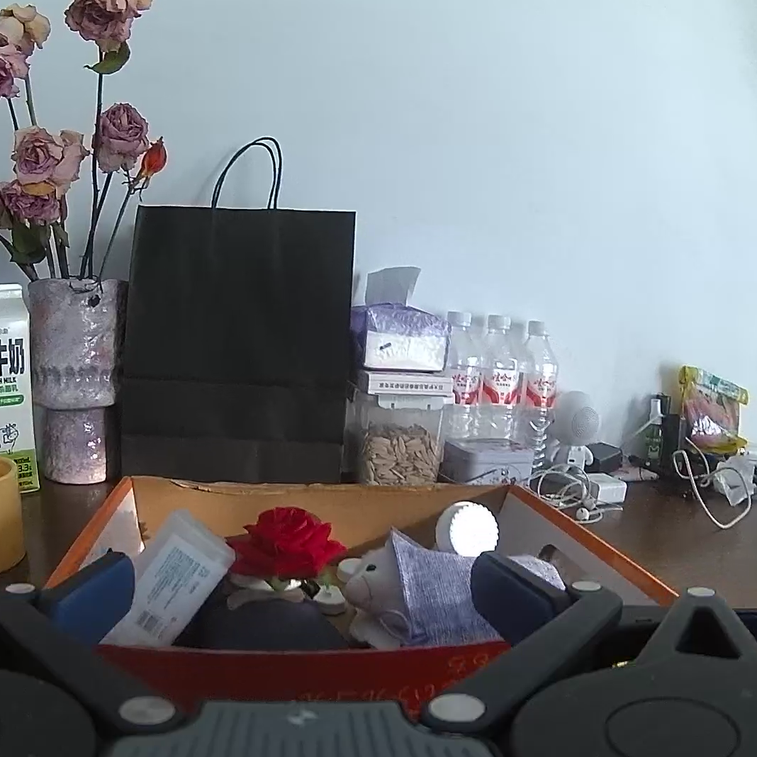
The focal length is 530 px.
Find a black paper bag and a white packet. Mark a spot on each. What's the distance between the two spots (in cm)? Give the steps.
Black paper bag: at (237, 318), depth ≈ 57.4 cm
White packet: at (183, 561), depth ≈ 25.2 cm
Gap across the image ≈ 18.6 cm
Depth gap = 57.4 - 25.2 = 32.2 cm
Straight-line distance = √(gap across the image² + depth gap²) = √(18.6² + 32.2²) = 37.2 cm
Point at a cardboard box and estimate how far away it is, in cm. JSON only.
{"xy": [360, 514], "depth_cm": 42.8}
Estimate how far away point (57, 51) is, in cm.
56.8
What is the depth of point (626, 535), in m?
0.503
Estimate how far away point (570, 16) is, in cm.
62.5
